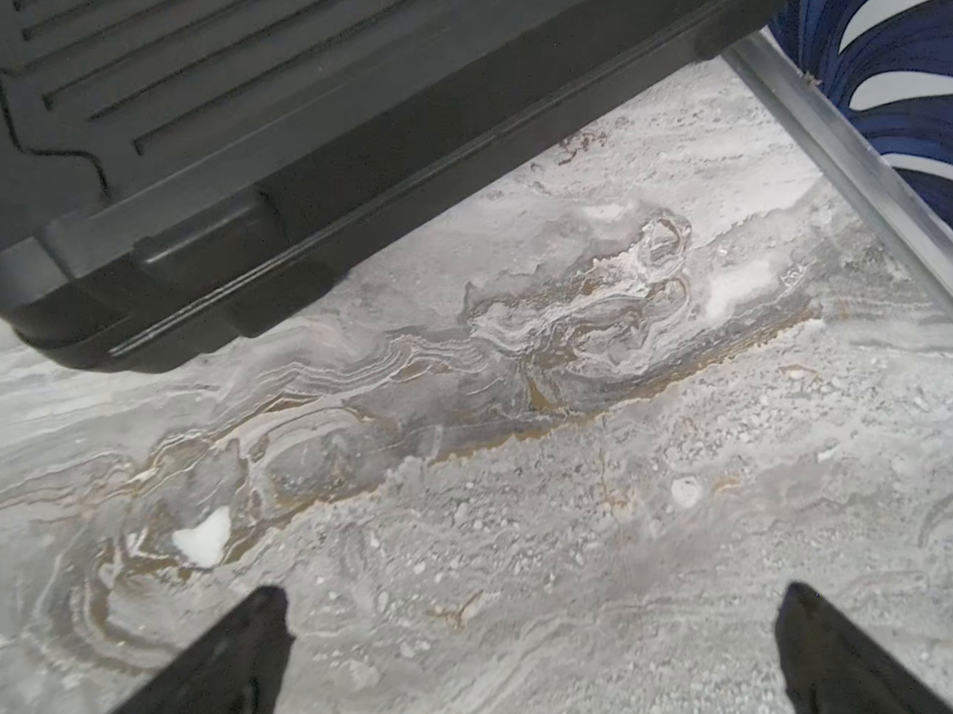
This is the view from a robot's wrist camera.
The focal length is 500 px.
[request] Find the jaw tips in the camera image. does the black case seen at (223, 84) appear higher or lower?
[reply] Higher
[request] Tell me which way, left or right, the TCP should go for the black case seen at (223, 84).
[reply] Left
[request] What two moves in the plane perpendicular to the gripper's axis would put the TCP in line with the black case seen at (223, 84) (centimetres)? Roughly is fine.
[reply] 10 cm to the left and 8 cm up
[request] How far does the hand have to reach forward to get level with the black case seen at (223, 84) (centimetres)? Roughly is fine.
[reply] 11 cm
